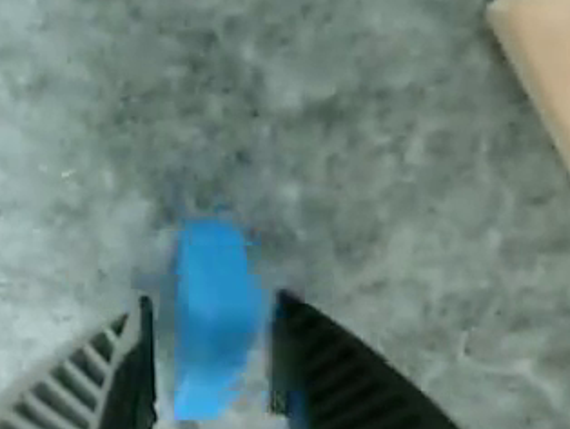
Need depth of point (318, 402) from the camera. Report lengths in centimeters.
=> About 10.3 cm.
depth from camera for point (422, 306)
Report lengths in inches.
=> I'd estimate 5.1 in.
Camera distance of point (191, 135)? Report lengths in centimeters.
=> Approximately 11.8 cm.
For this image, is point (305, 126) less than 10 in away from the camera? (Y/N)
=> Y.
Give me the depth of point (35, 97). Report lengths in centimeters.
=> I'd estimate 11.5 cm.
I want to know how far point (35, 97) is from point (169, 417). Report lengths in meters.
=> The distance is about 0.057 m.
